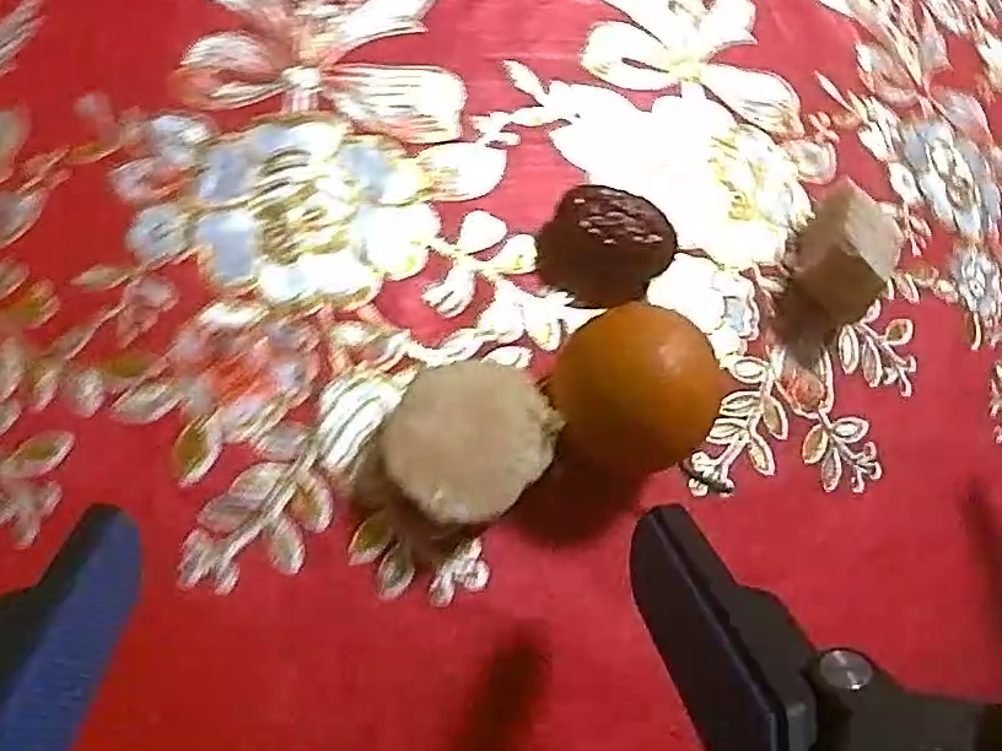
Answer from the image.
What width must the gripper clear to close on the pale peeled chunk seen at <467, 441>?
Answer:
approximately 1.3 inches
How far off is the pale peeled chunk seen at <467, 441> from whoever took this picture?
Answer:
approximately 5.3 inches
